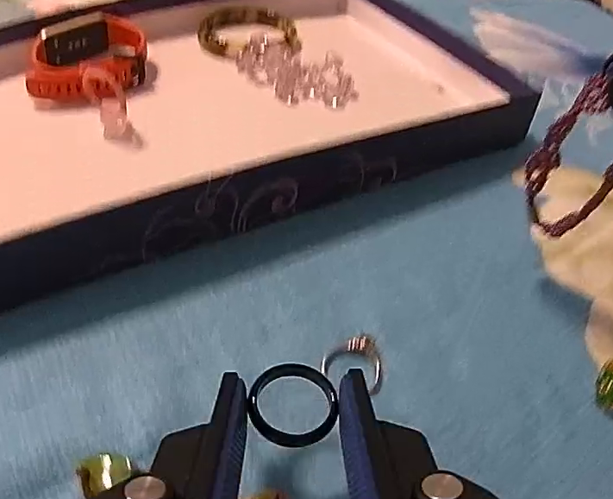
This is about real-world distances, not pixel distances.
1. Can you measure point [117, 305] to point [90, 42]?
About 7.3 inches.
2. Depth reading at point [322, 311]?
I'd estimate 7.1 inches.
3. How far away does point [447, 181] sit from the point where this was shot?
That's 9.4 inches.
4. Give the range difference of point [63, 115] relative to point [117, 305].
Point [63, 115] is 2.8 inches farther back.
5. I'd like the distance from the camera to point [89, 45].
Depth: 10.9 inches.
6. What depth does the camera see point [90, 42] at?
Depth: 10.9 inches.
7. the depth at point [390, 104]?
Somewhere near 11.0 inches.
8. How distant is point [322, 311] from point [447, 181]?
It's about 3.9 inches.
